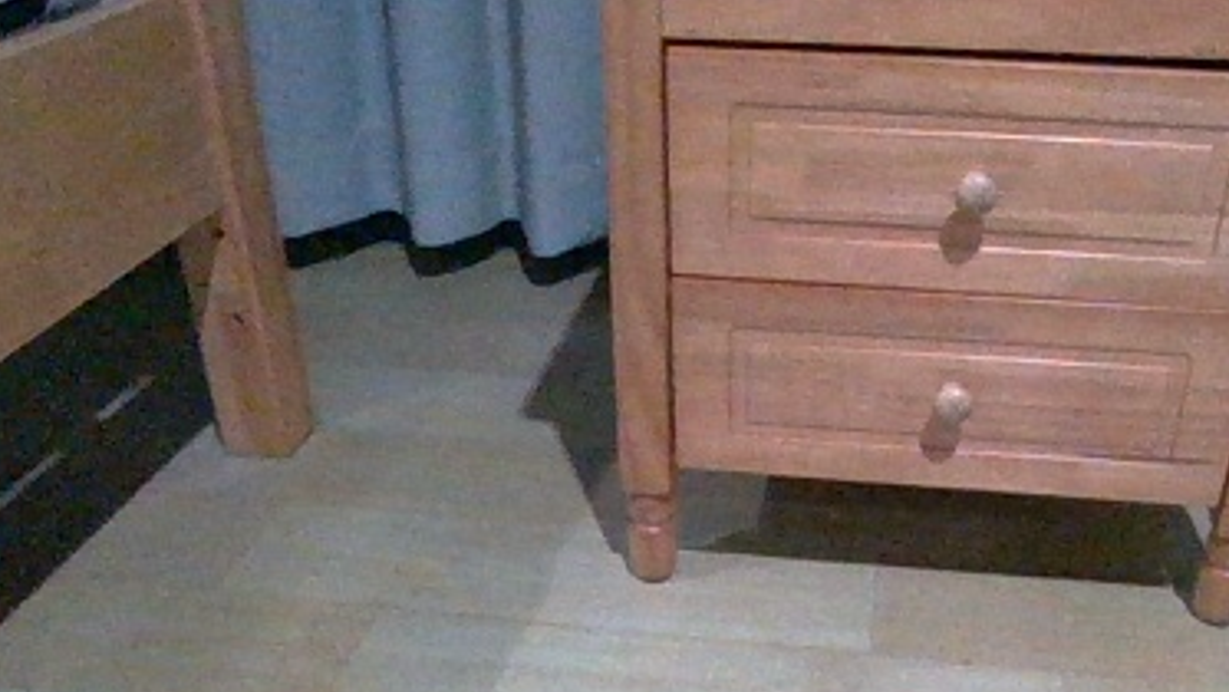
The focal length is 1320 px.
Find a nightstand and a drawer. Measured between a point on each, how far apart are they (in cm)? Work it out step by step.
Nightstand: pixel (1003, 116), depth ≈ 75.3 cm
Drawer: pixel (901, 173), depth ≈ 77.7 cm
Difference across the image ≈ 6.2 cm
Depth difference = 77.7 - 75.3 = 2.4 cm
Total distance = √(difference across the image² + depth difference²) = √(6.2² + 2.4²) = 6.6 cm
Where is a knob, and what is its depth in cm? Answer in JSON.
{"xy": [980, 192], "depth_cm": 77.1}
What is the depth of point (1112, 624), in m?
0.949
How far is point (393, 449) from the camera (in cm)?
116.9
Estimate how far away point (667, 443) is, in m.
0.891
